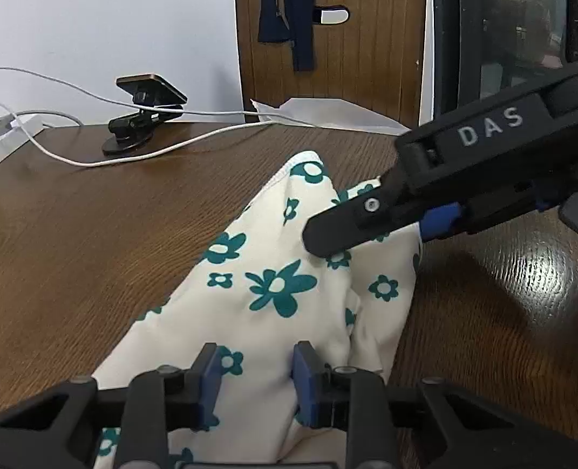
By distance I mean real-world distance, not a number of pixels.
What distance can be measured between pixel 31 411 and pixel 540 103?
14.9cm

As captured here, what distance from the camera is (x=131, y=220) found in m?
0.284

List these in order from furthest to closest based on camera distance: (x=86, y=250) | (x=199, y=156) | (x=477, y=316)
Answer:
(x=199, y=156)
(x=86, y=250)
(x=477, y=316)

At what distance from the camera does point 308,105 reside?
71.6 centimetres

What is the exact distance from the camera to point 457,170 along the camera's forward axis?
0.107m

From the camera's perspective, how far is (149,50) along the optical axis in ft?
2.650

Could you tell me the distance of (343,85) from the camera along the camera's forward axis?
2.473ft

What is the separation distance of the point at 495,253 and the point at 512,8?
1043 mm

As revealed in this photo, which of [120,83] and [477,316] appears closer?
[477,316]

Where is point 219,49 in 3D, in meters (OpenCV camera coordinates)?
(-0.184, -0.516, 1.027)

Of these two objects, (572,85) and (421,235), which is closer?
(572,85)

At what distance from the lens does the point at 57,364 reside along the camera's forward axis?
178mm

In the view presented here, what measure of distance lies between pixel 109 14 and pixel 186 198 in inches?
25.22

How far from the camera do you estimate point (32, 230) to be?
0.292m

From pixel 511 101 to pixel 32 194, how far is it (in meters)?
0.409

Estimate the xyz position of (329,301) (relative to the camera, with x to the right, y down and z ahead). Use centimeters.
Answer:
(1.6, 2.7, 16.0)

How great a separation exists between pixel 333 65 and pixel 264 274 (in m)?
0.682

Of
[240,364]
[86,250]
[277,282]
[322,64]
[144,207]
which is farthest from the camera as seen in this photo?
[322,64]

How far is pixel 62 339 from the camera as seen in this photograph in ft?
0.630

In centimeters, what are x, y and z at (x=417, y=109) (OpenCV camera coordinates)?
(24.3, -23.7, 71.2)

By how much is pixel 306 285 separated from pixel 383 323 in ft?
0.135

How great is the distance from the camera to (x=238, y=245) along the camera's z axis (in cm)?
18.3

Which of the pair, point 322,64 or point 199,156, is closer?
point 199,156
